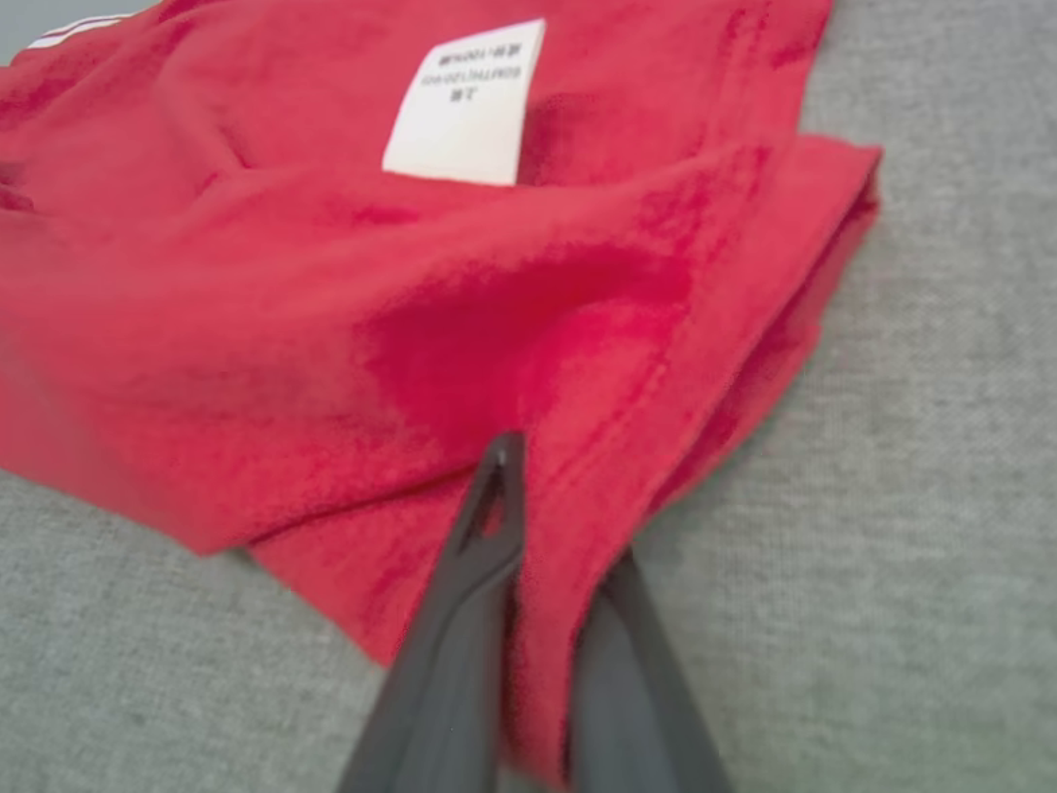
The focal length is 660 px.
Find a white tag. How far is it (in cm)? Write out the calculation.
Pixel: (466, 101)
Opposite edges: (447, 178), (474, 35)
Span in pixels = √((474 - 447)² + (178 - 35)²) = 146 px
Actual span ≈ 2.9 cm
Distance = focal length × actual span / span in pixels = 660 × 2.9 / 146 = 13.1 cm
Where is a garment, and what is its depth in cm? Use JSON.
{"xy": [226, 326], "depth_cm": 10.5}
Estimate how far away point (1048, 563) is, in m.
0.074
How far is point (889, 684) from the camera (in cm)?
7.3
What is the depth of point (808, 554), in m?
0.082
